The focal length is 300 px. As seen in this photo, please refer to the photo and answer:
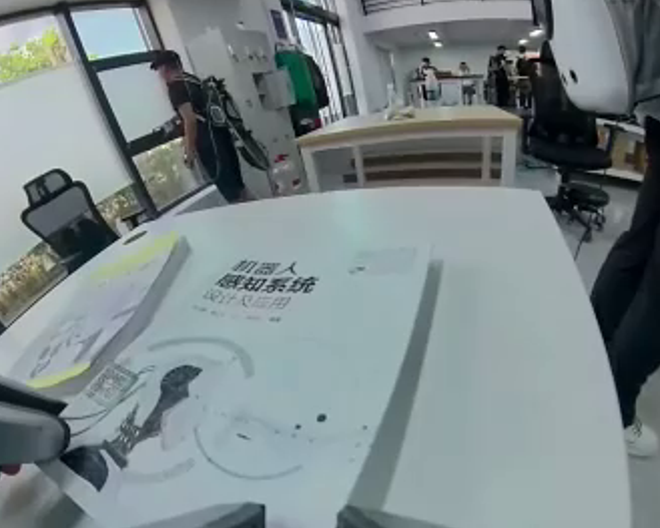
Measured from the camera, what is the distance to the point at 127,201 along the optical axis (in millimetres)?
2443

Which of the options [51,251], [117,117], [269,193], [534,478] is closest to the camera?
[534,478]

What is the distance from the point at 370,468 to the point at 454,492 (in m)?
0.038

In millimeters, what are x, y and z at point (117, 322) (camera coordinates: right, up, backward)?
(-192, -43, -232)

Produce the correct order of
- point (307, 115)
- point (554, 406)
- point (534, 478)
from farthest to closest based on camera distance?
point (307, 115), point (554, 406), point (534, 478)

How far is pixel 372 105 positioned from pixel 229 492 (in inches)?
349.32

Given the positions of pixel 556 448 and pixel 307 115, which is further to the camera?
pixel 307 115

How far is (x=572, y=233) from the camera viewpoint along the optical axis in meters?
1.807

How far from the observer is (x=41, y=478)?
0.120 meters

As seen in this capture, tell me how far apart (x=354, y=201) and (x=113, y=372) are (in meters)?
0.344

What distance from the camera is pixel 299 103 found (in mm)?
3924

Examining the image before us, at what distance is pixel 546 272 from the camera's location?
0.216 metres

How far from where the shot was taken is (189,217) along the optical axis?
584 millimetres

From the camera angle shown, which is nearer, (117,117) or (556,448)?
(556,448)

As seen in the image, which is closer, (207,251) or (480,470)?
(480,470)

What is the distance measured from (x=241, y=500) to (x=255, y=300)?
0.524 feet

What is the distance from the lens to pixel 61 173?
1615mm

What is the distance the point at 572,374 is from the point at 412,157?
3387 millimetres

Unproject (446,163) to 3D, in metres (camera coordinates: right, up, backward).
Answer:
(1.148, 1.032, -3.043)

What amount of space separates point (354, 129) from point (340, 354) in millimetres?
1398

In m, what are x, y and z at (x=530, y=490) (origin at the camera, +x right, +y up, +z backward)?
(0.087, -0.086, -0.089)

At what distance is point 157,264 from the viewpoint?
33.2cm

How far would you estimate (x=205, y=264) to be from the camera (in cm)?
34.1
